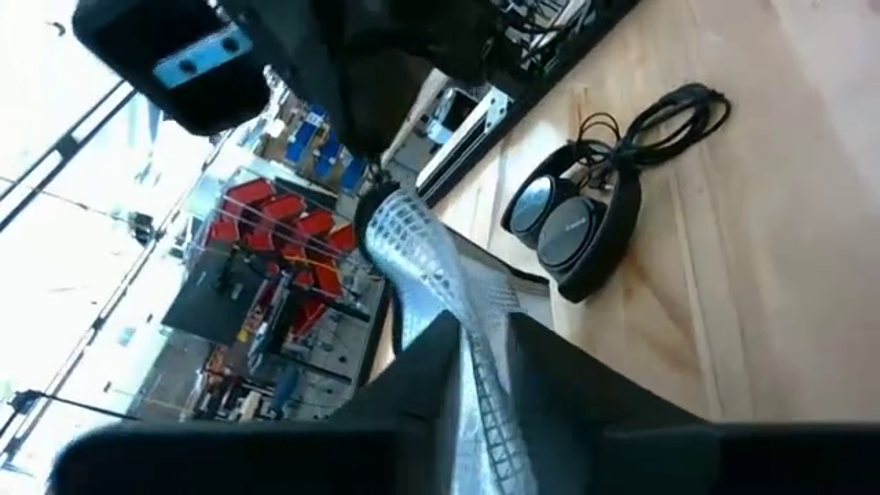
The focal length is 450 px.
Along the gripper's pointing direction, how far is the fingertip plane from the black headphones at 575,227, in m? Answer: 0.23 meters
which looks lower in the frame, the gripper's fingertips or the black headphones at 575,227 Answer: The gripper's fingertips
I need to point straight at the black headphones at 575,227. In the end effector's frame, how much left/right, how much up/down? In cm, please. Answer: Right 9 centimeters, down 4 centimeters
